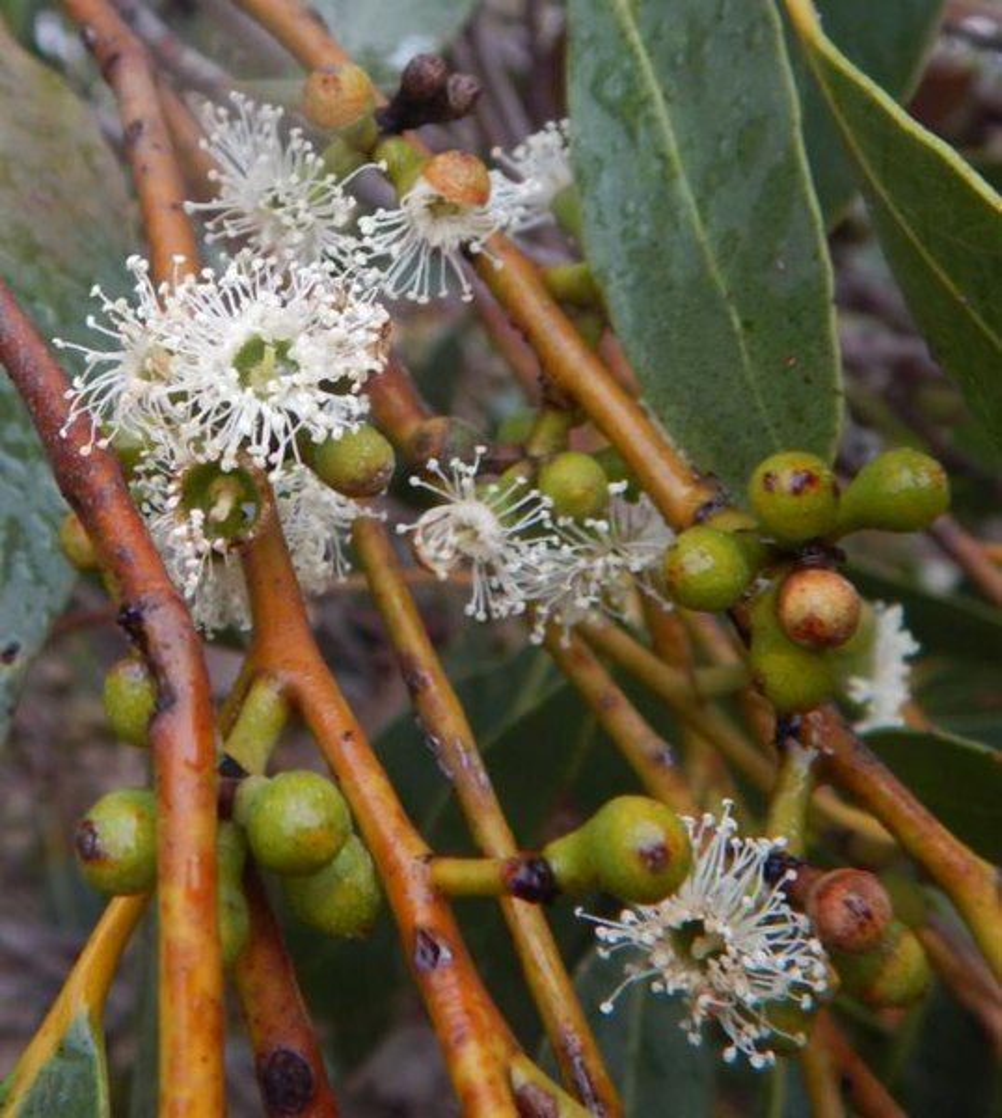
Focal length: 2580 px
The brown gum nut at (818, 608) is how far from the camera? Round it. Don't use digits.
Eighteen centimetres.
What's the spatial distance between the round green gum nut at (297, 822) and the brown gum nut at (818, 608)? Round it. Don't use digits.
Four centimetres.
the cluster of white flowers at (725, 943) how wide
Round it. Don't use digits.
Two centimetres.
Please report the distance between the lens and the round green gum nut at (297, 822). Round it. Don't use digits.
Sixteen centimetres.
